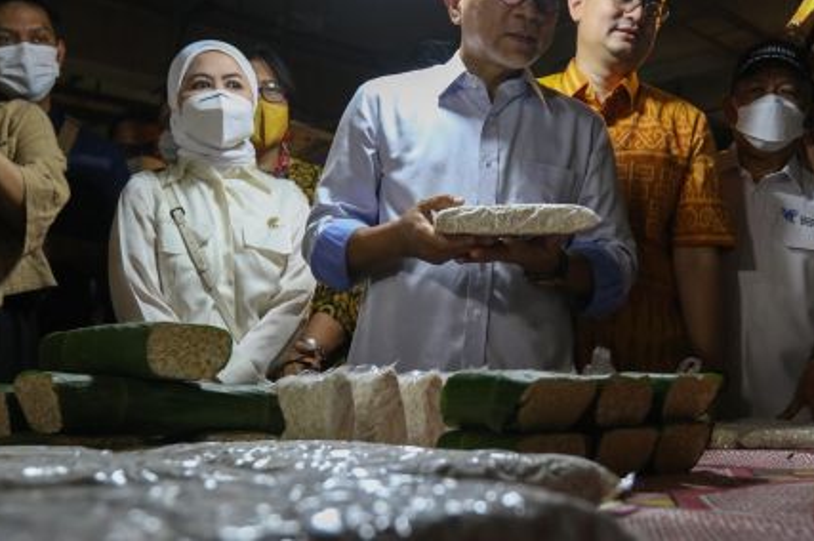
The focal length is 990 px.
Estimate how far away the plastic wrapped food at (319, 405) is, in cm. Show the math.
Endpoints: (279, 405), (354, 405)
Real span ~ 12.4 cm
Apparent span = 354 - 279 = 75 px
Distance from the camera = focal length * real span / apparent span = 990 * 12.4 / 75 = 163.7 cm
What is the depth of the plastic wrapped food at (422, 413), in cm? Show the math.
Endpoints: (422, 371), (422, 445)
Real span ~ 12.2 cm
Apparent span = 445 - 371 = 74 px
Distance from the camera = focal length * real span / apparent span = 990 * 12.2 / 74 = 163.2 cm
